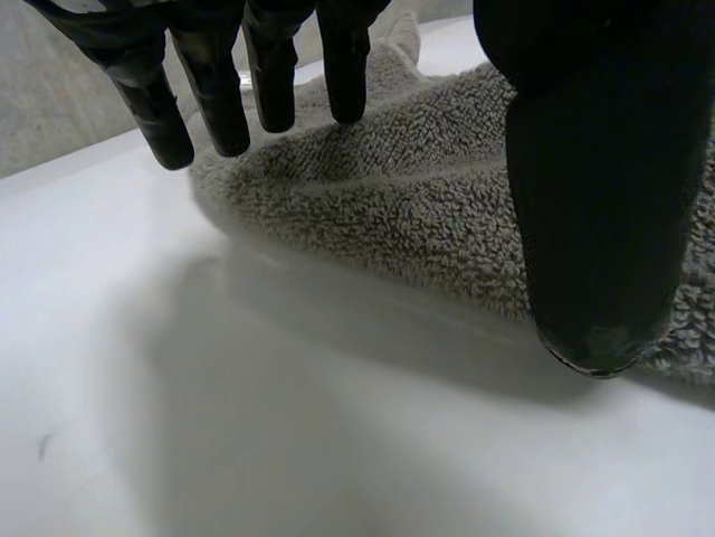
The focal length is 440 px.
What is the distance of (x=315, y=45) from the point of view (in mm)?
724

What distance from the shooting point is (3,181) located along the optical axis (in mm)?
480

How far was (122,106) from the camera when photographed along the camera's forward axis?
0.56 meters

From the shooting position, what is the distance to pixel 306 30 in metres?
0.71

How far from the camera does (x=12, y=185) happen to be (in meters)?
0.45

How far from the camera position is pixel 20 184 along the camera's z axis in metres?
0.44

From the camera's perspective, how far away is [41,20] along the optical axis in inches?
19.17

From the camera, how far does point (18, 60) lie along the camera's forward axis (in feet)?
1.58

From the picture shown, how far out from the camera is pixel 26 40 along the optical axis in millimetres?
483
